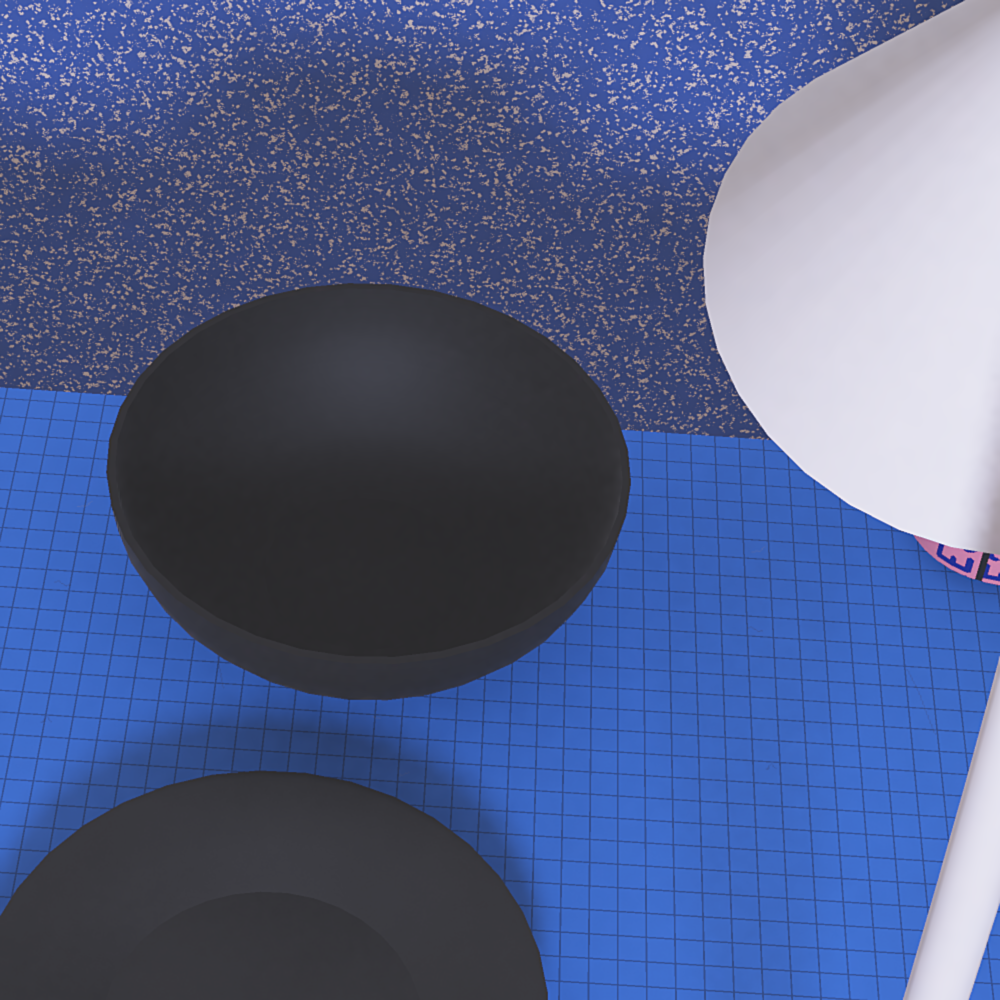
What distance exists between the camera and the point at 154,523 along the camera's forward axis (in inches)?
37.44

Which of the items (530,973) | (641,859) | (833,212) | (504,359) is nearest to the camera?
(833,212)

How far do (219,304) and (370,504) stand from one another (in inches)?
19.44

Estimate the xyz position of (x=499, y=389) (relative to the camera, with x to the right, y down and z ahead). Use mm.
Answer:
(0, -42, 999)

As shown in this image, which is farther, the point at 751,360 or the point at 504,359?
the point at 504,359

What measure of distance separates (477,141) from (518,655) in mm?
534

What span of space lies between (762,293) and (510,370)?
17.61 inches

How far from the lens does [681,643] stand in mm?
967

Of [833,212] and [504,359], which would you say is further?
[504,359]

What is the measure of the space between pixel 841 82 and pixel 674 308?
0.91 meters

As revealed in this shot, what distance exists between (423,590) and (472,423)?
0.239 feet

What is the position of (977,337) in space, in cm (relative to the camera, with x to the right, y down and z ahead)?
(9.3, -3.2, 51.5)

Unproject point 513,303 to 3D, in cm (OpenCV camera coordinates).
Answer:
(0.7, -10.9, 146.0)

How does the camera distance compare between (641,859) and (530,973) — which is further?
(641,859)

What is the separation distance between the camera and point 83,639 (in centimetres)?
95.0

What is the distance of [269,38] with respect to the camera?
1.33 meters

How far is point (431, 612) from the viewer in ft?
3.16

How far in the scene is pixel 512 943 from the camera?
2.803 feet

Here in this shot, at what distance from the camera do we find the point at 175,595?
2.900 ft

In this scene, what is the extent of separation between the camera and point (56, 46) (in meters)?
1.34

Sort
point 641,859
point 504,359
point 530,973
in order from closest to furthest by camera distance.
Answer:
point 530,973
point 641,859
point 504,359

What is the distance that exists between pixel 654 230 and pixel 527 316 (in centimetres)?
9.4

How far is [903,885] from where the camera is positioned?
0.90 metres
